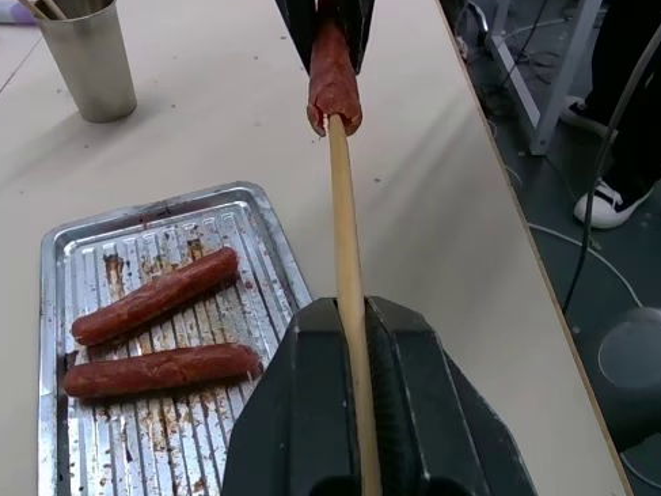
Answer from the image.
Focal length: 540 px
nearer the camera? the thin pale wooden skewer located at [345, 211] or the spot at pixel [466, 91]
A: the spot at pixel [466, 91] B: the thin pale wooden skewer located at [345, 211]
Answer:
B
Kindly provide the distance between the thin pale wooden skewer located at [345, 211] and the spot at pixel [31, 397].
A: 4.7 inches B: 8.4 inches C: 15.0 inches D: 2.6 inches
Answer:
B
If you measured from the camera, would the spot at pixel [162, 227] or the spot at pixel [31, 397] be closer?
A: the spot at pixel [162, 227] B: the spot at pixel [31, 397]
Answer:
B
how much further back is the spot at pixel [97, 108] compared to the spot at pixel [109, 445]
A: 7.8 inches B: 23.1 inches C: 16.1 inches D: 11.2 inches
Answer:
A
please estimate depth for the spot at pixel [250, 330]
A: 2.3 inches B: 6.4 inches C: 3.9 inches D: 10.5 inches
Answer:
D
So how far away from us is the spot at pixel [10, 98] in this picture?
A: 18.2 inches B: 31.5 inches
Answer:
A
